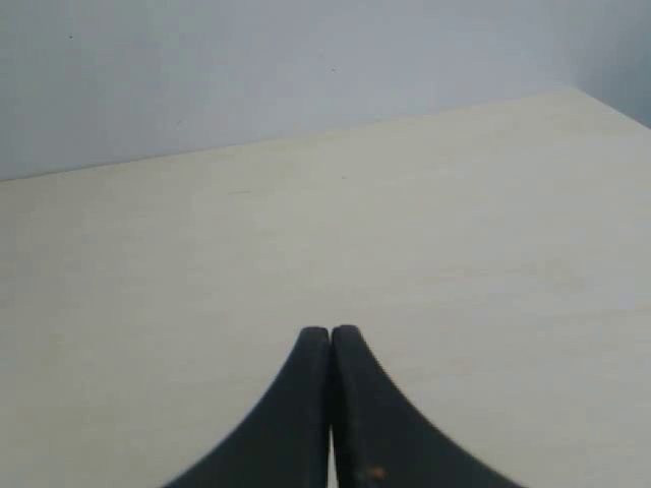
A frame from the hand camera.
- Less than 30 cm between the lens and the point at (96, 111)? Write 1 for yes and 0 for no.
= 0
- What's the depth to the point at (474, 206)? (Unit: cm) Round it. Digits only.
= 49
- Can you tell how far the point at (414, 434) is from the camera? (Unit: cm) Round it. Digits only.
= 7
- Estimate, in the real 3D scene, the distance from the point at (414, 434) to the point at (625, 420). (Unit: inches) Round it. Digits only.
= 11
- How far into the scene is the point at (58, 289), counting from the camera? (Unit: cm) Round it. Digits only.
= 45
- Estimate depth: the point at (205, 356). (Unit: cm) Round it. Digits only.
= 36
